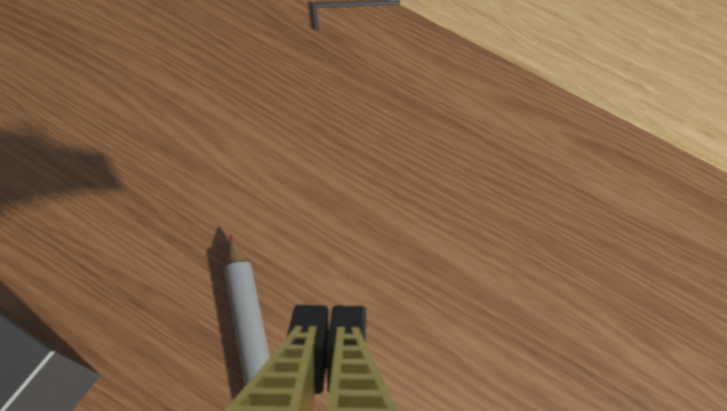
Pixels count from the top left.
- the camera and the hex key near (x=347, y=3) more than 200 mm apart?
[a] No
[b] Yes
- b
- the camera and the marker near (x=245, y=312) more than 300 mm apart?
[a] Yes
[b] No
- b
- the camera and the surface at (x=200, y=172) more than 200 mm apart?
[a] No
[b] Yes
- b
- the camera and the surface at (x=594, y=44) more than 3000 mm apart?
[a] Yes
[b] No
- b
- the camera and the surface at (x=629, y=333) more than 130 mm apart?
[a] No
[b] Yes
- b
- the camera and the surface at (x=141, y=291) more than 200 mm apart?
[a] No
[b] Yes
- b
